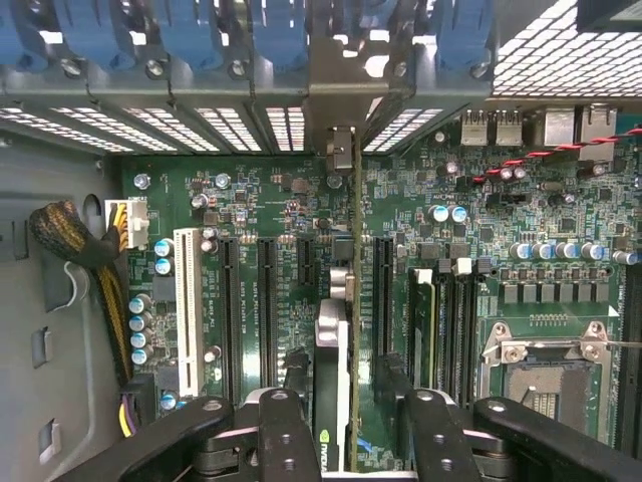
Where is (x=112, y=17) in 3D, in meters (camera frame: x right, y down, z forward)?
(-0.044, -0.049, 0.083)

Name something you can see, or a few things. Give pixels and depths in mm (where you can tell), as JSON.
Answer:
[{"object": "gpu", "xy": [333, 342]}, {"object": "empty CPU socket", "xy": [547, 372], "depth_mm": 221}, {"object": "green motherboard", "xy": [252, 202], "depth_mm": 208}]

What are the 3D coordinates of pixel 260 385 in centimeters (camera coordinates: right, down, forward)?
(-3.3, 7.6, 21.5)

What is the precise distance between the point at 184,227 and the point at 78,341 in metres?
0.072

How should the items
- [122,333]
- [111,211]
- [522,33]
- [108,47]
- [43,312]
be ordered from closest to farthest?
[108,47]
[522,33]
[43,312]
[111,211]
[122,333]

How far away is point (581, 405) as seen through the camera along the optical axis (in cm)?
22.5

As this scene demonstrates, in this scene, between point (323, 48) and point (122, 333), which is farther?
point (122, 333)

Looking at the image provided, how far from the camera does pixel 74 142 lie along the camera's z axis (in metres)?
0.158

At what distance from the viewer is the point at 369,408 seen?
0.219 m

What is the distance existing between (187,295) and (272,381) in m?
0.065

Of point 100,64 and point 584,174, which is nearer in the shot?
point 100,64

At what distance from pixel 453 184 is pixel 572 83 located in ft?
0.230

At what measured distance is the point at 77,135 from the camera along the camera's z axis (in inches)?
5.79

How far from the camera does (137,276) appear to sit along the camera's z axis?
20.8cm

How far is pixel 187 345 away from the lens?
0.661 feet

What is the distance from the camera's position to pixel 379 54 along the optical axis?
0.096 metres

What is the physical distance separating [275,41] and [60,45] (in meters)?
0.053

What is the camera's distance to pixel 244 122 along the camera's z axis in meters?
0.130
